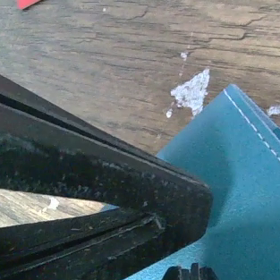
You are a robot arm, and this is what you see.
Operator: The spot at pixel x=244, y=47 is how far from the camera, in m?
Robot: Approximately 0.119 m.
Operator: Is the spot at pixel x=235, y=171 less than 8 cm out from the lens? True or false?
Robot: False.
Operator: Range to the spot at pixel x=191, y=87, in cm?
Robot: Approximately 12.8 cm.
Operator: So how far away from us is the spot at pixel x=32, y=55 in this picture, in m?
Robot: Approximately 0.179 m.
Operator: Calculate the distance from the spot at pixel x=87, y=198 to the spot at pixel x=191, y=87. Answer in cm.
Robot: Approximately 7.0 cm.
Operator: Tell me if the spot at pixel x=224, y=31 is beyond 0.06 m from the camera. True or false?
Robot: True.
